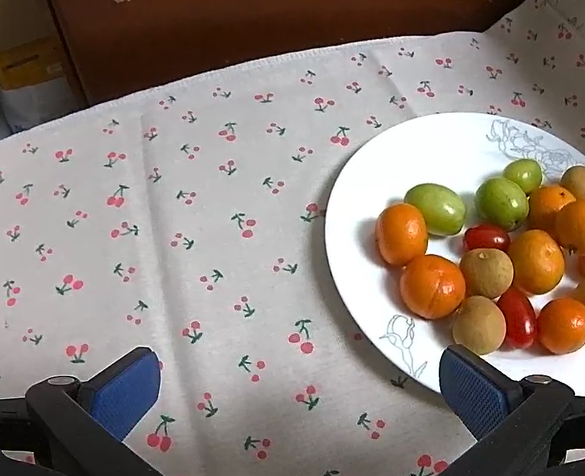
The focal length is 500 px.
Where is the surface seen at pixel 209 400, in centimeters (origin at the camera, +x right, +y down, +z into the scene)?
(-4.1, 7.9, 23.0)

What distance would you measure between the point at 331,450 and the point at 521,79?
32.7 cm

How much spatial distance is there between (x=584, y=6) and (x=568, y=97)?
0.082 meters

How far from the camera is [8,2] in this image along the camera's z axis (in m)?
0.429

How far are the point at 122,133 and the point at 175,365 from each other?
0.598ft

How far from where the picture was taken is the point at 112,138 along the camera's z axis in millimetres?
337

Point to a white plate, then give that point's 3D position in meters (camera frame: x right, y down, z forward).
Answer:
[359,207], at (0.038, -0.017, 0.280)

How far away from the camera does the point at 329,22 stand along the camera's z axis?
395 millimetres

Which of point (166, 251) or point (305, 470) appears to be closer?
point (305, 470)

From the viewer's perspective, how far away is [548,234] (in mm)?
253

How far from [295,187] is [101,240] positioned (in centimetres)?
12.4

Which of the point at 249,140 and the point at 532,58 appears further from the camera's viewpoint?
the point at 532,58

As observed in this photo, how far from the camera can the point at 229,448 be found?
216 millimetres

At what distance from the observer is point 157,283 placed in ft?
0.882

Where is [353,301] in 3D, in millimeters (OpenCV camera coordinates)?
(30, 31, 242)

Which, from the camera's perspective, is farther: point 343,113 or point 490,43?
point 490,43

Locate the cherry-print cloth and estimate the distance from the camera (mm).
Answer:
[167,240], 284 mm

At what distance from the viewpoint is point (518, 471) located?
66 millimetres

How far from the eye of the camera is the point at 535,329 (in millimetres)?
222
